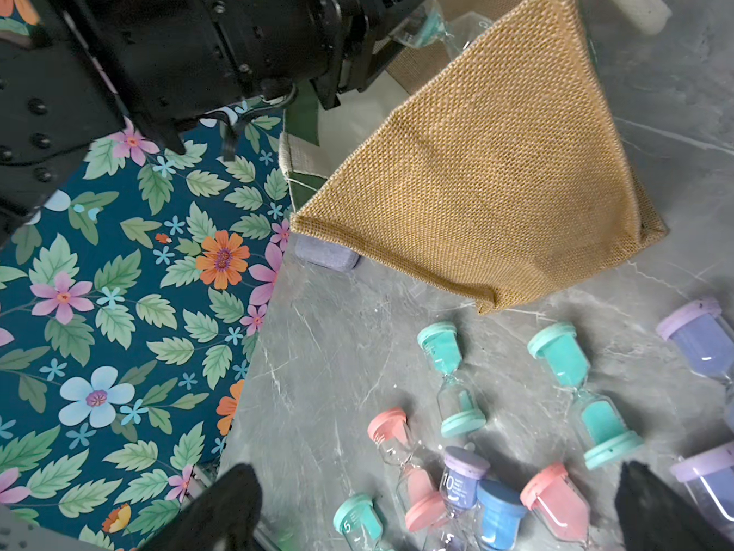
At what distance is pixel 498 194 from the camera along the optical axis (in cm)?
23.7

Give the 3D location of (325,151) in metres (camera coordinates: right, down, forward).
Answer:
(-0.031, -0.094, 0.306)

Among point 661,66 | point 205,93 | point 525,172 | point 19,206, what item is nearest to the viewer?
point 19,206

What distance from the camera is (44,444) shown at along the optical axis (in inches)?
24.25

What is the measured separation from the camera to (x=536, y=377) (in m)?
0.321

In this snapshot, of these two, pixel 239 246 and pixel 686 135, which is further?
pixel 239 246

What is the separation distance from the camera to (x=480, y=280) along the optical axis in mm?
327

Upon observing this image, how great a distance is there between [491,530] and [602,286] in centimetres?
21.6

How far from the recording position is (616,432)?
245 mm

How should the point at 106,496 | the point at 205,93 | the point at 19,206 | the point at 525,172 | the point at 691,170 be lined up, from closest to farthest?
1. the point at 19,206
2. the point at 205,93
3. the point at 525,172
4. the point at 691,170
5. the point at 106,496

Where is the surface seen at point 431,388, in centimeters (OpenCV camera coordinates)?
(7.6, 11.9, 40.5)

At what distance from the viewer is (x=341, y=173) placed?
8.92 inches

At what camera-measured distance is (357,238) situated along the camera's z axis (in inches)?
10.90

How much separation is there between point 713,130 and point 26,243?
32.48 inches

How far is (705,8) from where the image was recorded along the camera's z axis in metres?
0.297

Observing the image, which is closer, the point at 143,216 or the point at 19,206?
the point at 19,206

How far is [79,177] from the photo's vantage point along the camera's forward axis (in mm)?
620

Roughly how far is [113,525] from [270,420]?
1.023ft

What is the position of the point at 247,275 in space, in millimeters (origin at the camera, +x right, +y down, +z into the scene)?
(-231, -1, 785)

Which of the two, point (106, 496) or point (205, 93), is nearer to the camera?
point (205, 93)

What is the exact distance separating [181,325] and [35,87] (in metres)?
0.609

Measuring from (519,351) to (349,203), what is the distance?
219mm

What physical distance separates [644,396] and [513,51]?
254 millimetres
